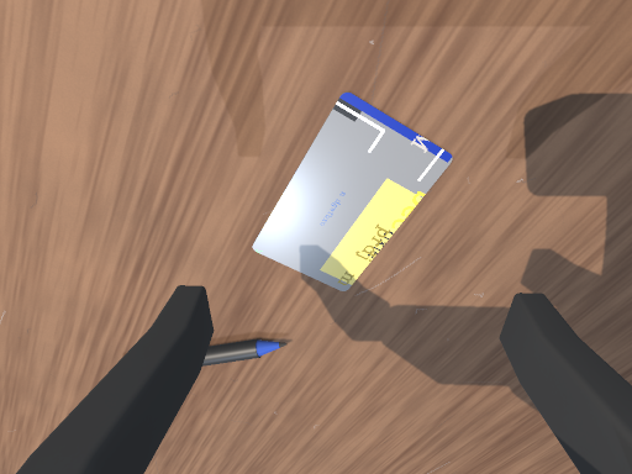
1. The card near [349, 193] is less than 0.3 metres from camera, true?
yes
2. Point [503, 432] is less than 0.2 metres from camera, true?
no
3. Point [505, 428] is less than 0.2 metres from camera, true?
no
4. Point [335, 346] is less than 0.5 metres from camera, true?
yes
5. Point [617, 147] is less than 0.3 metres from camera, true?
yes
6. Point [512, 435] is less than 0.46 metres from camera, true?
yes
